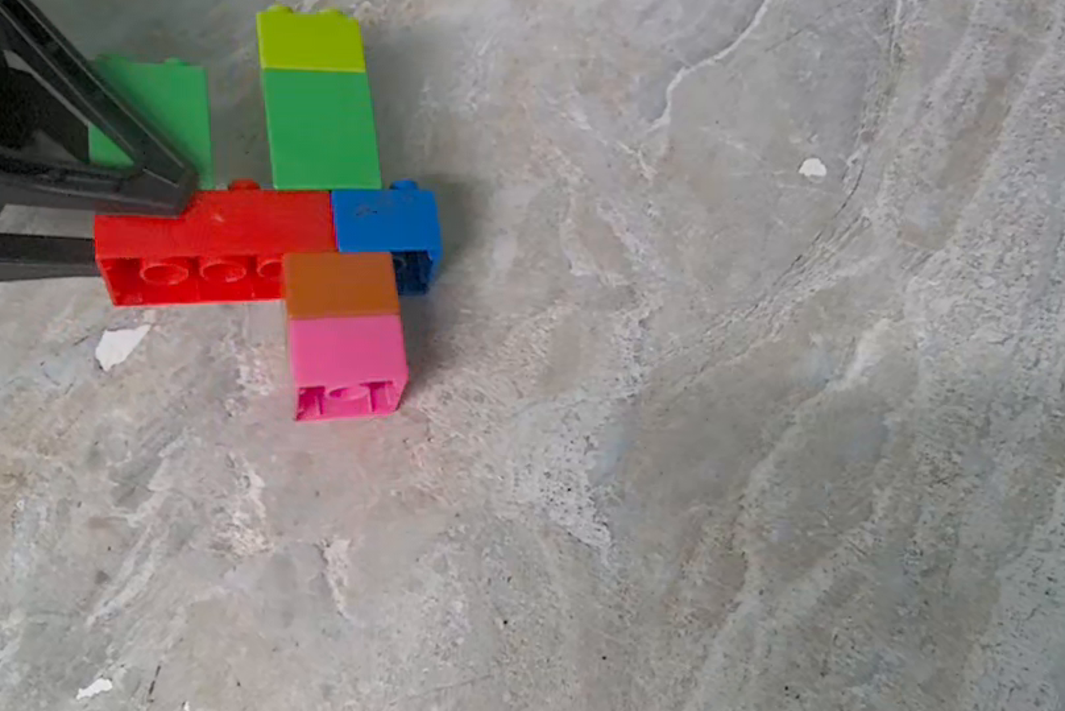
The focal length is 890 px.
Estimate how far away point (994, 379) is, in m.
0.26
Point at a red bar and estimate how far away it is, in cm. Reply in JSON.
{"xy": [212, 243], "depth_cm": 25.3}
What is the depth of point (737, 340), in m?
0.28
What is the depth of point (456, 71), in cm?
34.2
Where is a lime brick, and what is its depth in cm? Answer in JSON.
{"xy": [311, 38], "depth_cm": 27.8}
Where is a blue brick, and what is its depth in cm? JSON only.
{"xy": [388, 226], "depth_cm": 26.7}
